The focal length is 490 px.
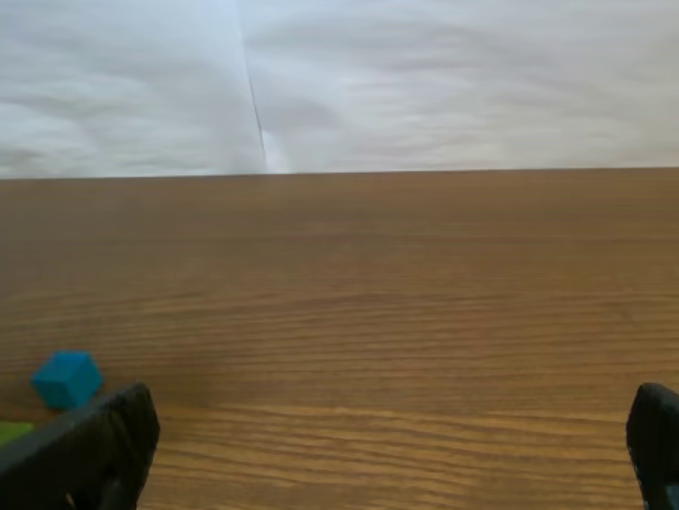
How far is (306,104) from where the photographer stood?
60.8 cm

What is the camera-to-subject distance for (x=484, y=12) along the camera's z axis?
20.11 inches

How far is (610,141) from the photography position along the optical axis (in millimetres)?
558

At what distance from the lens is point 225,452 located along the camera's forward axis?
30.1cm

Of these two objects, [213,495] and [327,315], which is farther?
[327,315]

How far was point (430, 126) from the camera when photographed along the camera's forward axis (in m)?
0.59

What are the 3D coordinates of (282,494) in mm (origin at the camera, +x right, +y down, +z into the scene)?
(-30, 131, 272)

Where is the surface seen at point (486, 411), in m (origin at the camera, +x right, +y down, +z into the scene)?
(0.093, 0.098, 0.299)

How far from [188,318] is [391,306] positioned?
0.556ft

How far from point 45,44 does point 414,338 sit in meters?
0.58

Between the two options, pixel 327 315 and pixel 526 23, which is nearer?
pixel 327 315

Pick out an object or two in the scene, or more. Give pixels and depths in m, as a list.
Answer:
- blue cube (66, 380): 0.339 m
- pale wall (514, 72): 0.538 m

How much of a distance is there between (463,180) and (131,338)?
1.315 feet

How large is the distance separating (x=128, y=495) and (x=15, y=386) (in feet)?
1.13

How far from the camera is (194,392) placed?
0.35 metres

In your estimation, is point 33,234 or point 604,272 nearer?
point 604,272

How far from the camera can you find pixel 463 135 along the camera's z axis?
1.936ft

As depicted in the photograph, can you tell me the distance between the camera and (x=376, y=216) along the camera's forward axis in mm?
538
